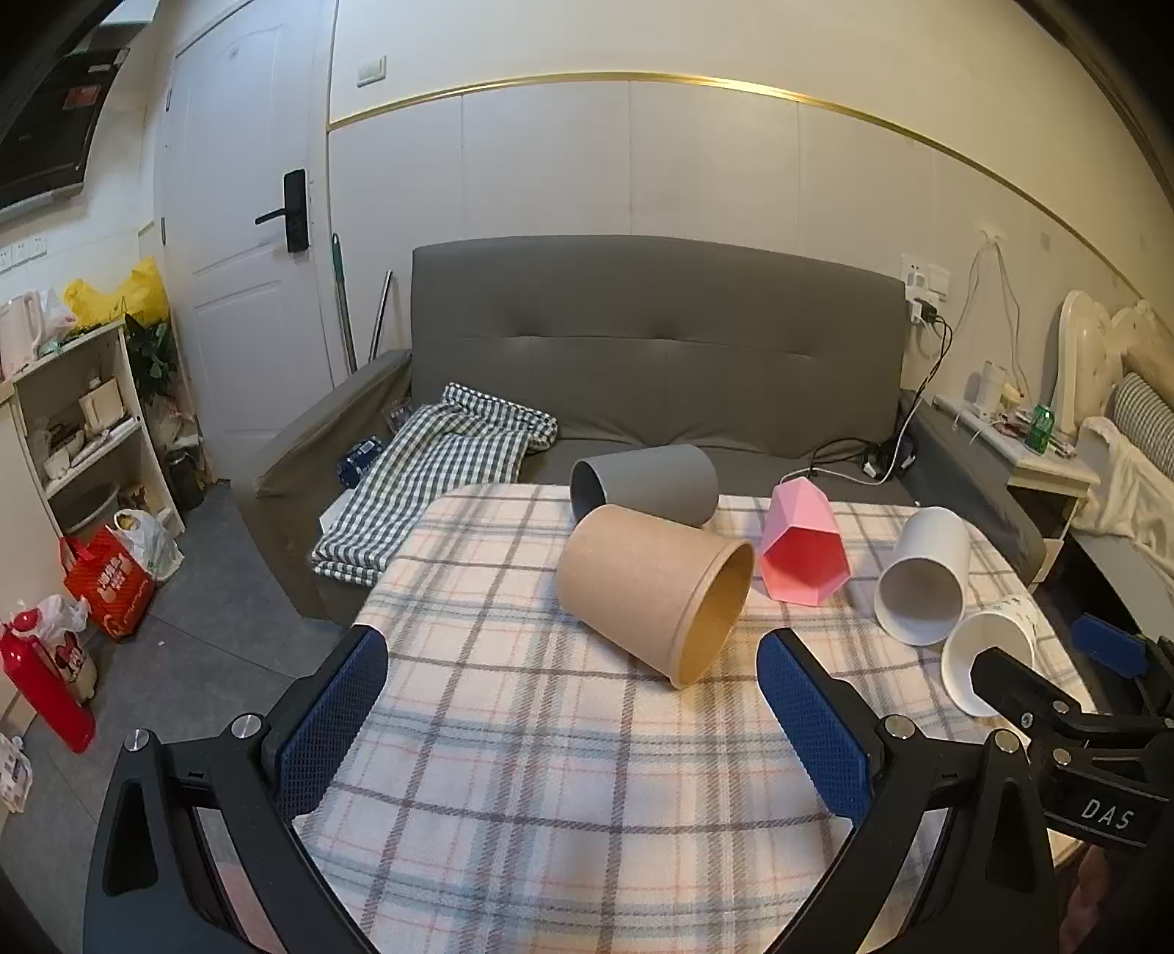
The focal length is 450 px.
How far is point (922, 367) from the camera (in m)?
0.883
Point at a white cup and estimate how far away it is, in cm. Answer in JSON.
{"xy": [919, 601], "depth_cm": 25.7}
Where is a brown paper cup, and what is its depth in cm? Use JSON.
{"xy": [662, 588], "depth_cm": 20.8}
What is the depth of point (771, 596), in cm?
29.5
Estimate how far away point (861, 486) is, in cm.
80.9
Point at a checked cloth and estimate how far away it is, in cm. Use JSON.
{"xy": [467, 439], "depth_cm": 83.5}
